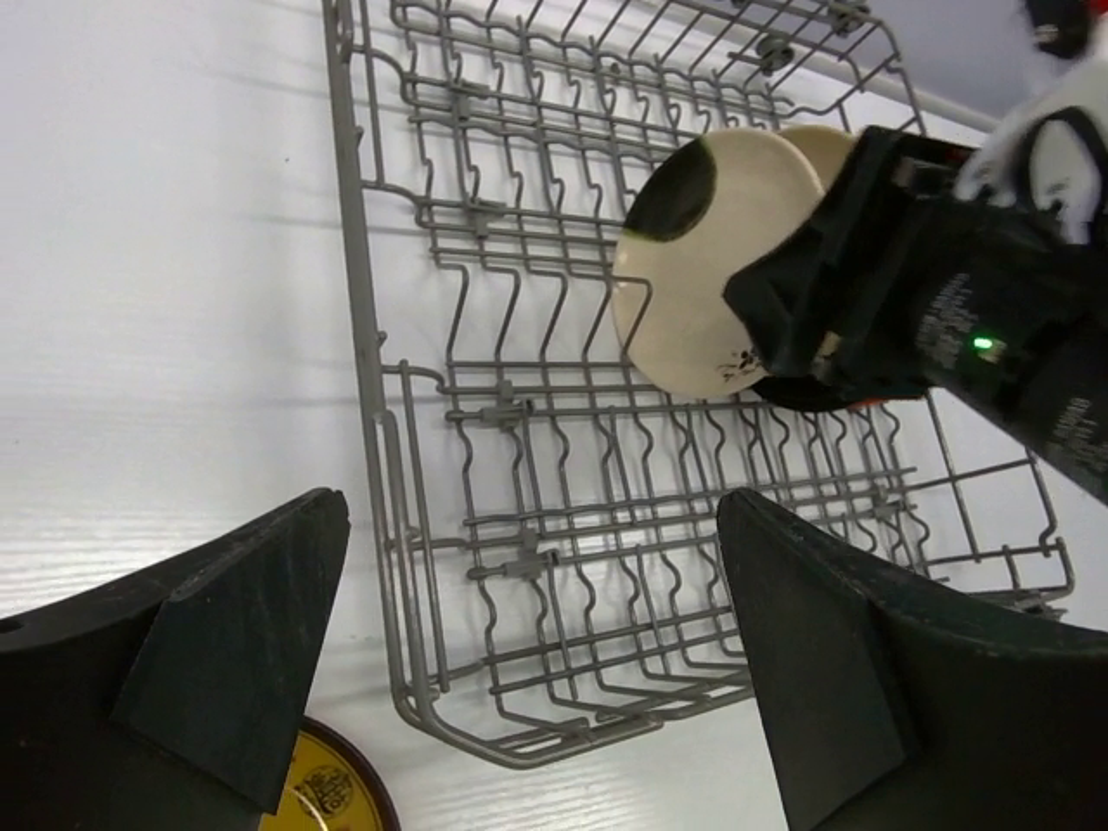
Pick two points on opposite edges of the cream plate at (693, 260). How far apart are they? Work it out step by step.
Actual size ≈ 15.0 cm
Opposite edges: (662, 389), (757, 129)
Apparent size = √((757 − 662)² + (389 − 129)²) = 277 px
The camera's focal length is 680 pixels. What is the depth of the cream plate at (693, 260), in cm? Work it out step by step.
Distance from the camera = focal length × actual size / apparent size = 680 × 15.0 / 277 = 36.8 cm
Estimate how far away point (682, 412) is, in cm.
43.7
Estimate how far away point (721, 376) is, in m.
0.374
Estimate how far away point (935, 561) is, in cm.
49.9
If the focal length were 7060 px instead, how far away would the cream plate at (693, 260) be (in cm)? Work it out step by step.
Distance from the camera = focal length × actual size / apparent size = 7060 × 15.0 / 277 = 382.3 cm
